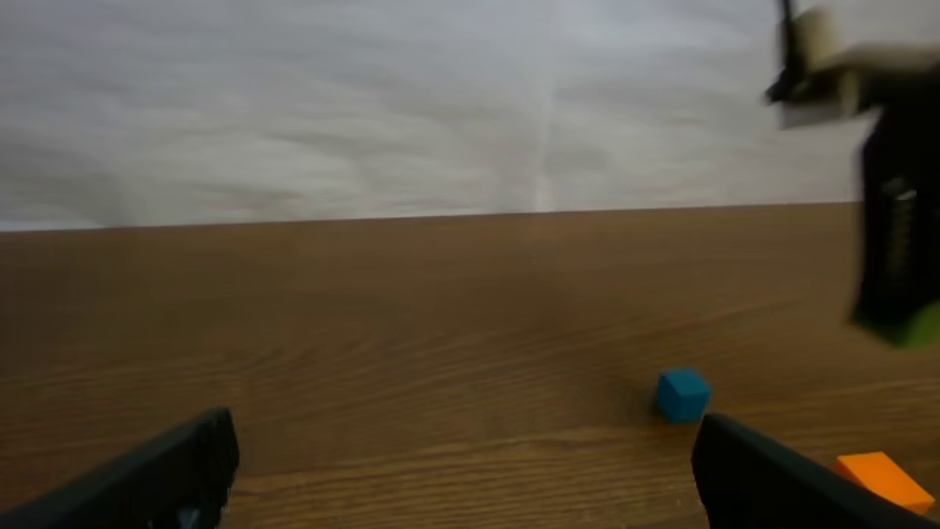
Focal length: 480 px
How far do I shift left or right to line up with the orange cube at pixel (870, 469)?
19.4 cm to the right
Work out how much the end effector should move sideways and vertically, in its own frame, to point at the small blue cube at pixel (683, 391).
14.6 cm to the right, 15.6 cm down
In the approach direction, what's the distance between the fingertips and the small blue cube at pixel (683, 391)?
about 20.0 cm
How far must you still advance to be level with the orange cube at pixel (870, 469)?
about 10.4 cm
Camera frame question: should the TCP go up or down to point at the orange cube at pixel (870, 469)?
down
